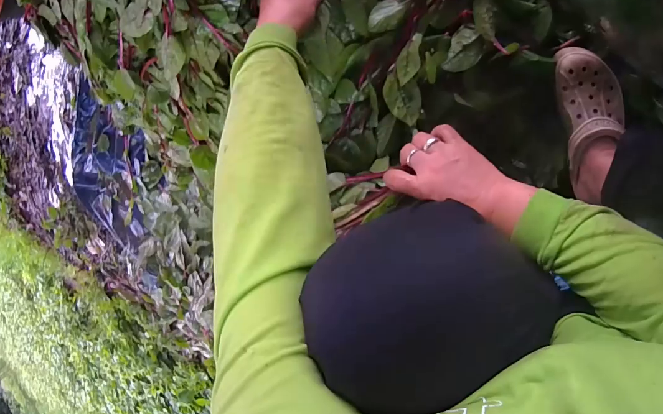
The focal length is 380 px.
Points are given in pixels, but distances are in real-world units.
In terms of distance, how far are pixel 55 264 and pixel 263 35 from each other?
393.5cm

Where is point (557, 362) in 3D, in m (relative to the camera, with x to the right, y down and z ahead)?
(0.144, 0.101, 0.200)

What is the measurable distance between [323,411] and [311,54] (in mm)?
431

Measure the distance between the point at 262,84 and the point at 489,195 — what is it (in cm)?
24.9

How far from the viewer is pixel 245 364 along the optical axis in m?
0.220

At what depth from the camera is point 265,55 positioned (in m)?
0.349

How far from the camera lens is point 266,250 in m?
0.275

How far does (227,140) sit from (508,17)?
1.448 ft

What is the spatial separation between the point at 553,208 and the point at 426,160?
0.151 m

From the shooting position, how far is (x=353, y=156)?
0.567 metres

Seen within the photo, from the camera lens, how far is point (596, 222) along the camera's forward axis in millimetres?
281

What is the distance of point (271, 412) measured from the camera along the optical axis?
0.646 ft

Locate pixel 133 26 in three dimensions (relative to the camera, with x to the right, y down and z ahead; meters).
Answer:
(-0.283, -0.253, 0.443)

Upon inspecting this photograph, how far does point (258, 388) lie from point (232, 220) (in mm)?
132

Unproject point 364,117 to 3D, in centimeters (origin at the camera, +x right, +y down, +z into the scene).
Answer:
(4.7, -13.0, 54.4)

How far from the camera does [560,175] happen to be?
0.532m

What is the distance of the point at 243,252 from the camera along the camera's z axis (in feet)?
0.898

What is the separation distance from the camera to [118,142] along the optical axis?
1071mm
